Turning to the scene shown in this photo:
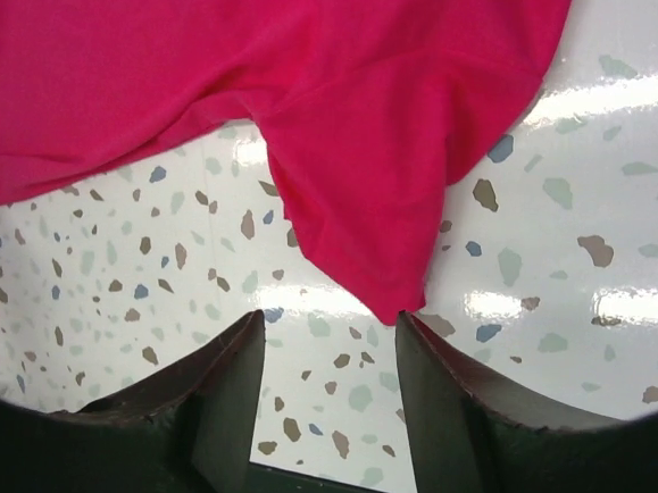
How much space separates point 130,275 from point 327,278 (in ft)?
0.631

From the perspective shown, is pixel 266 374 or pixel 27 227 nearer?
pixel 266 374

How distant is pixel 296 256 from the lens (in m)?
0.309

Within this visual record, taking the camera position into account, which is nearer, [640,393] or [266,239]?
[640,393]

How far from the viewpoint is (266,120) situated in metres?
0.282

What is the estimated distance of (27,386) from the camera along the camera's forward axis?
48.5 cm

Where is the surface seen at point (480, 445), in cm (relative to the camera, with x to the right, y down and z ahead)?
(2.2, 2.9, 6.4)

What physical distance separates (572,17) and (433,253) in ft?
0.452

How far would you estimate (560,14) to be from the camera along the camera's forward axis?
215 millimetres

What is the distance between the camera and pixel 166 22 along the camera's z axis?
0.329 meters

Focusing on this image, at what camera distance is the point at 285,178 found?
28.7cm

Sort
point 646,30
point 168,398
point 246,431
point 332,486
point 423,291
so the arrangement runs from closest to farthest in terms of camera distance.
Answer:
point 168,398
point 246,431
point 646,30
point 423,291
point 332,486

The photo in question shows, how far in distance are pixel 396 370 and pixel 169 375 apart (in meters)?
0.220

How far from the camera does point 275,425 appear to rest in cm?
33.6

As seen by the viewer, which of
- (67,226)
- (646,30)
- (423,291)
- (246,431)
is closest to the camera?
(246,431)

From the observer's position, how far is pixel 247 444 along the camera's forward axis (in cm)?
11.6

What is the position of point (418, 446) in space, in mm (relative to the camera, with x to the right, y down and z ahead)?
(23, 50, 110)

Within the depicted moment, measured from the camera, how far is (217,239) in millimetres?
338

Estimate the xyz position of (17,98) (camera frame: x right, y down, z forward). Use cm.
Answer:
(-29.2, -13.9, 42.2)

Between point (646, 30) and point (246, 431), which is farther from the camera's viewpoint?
point (646, 30)

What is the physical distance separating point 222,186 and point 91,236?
15.8 centimetres

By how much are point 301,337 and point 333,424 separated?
0.066 meters

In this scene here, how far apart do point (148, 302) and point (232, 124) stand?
0.562 feet
